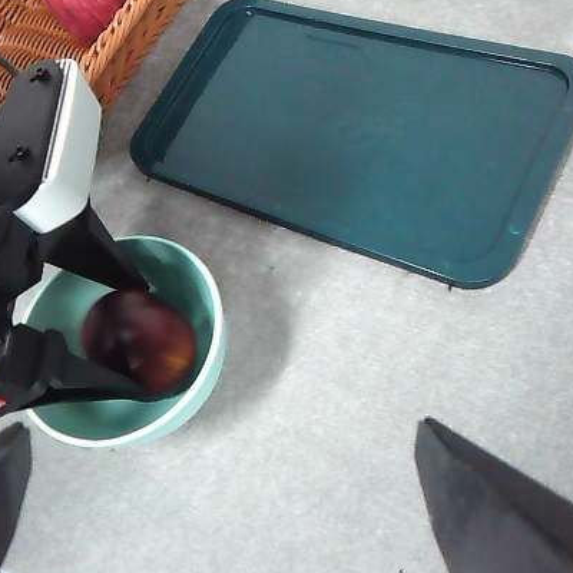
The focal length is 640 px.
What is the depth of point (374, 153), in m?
0.405
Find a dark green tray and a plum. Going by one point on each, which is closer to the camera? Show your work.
Dark green tray: pixel (368, 132), depth ≈ 41.2 cm
Plum: pixel (139, 341), depth ≈ 33.0 cm
Comparison: 33.0 < 41.2
Closer to the camera: plum
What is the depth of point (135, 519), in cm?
35.5
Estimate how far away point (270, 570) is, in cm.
32.5
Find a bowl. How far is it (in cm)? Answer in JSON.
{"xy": [208, 304], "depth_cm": 34.0}
